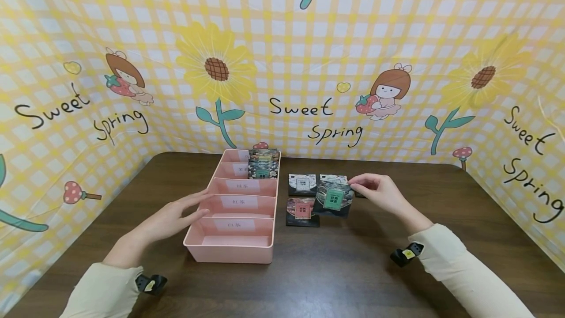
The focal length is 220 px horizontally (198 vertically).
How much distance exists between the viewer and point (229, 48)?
444mm

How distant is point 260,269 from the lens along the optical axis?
415 mm

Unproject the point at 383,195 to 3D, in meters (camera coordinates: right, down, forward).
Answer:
(0.176, 0.076, 0.411)

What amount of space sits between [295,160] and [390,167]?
32.4 cm

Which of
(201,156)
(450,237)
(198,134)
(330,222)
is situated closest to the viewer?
(450,237)

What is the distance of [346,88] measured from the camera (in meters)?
0.501

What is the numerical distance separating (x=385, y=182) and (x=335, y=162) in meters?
0.302

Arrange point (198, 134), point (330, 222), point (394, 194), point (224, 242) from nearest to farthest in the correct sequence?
1. point (394, 194)
2. point (224, 242)
3. point (330, 222)
4. point (198, 134)

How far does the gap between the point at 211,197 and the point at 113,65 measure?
0.409 metres

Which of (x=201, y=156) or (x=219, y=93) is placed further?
(x=201, y=156)

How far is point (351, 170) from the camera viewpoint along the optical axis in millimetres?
686

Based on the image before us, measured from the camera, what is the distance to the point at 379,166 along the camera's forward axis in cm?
73.8

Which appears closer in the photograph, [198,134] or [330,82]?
[330,82]

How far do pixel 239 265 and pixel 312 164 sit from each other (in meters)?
0.384

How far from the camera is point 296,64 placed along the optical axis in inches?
17.92

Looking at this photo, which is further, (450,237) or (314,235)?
(314,235)

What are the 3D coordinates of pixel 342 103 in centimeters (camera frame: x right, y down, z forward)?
(12.7, -15.4, 53.4)

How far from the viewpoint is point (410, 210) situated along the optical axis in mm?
387

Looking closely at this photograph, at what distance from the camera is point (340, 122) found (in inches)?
22.97

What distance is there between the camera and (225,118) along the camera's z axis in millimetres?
598

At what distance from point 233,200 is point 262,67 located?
1.082 ft

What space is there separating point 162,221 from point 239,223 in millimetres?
139

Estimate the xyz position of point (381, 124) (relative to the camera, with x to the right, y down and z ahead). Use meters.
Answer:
(0.250, -0.109, 0.600)
